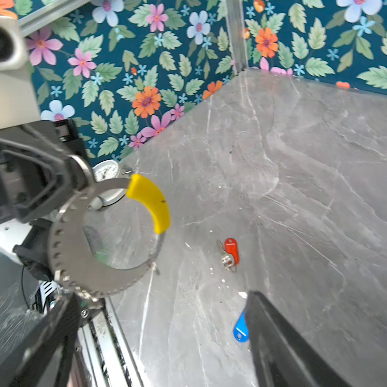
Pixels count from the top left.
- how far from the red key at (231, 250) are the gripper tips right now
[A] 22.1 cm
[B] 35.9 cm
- B
